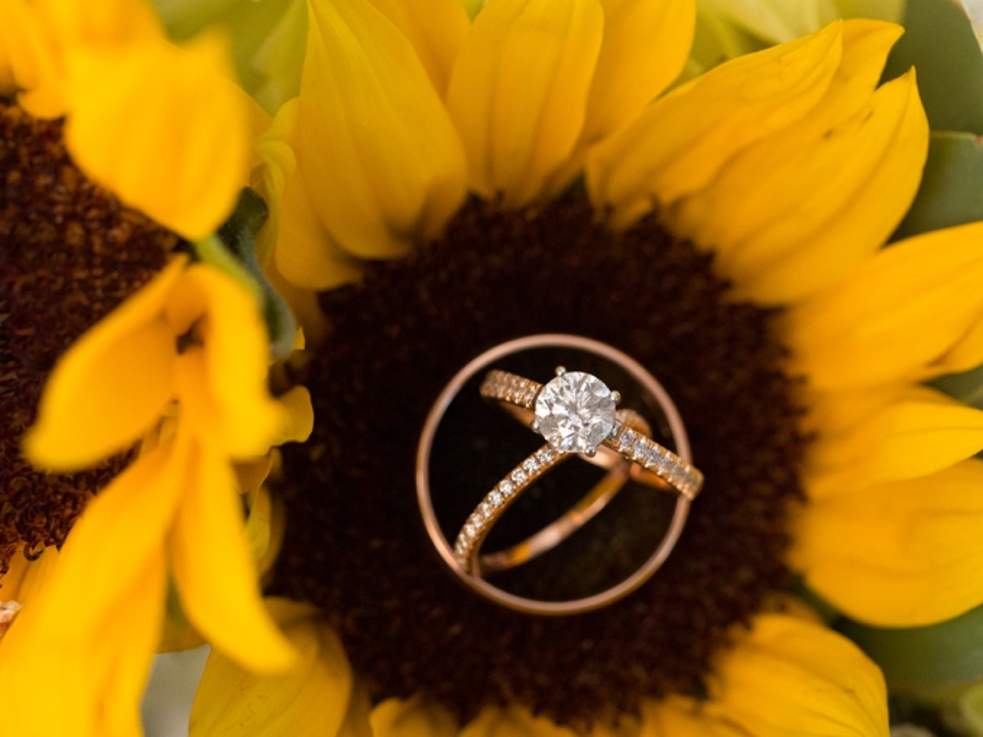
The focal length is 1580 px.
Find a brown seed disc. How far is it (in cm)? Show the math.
Position in the image: (392, 406)
Edges: (344, 635), (735, 302)
Size in pixels = √((735 - 344)² + (635 - 302)²) = 514 px
Actual size ≈ 4.1 cm
Distance from the camera = focal length × actual size / size in pixels = 1580 × 4.1 / 514 = 12.6 cm
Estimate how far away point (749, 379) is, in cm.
12.8
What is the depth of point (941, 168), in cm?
12.3
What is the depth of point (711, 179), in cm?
12.3
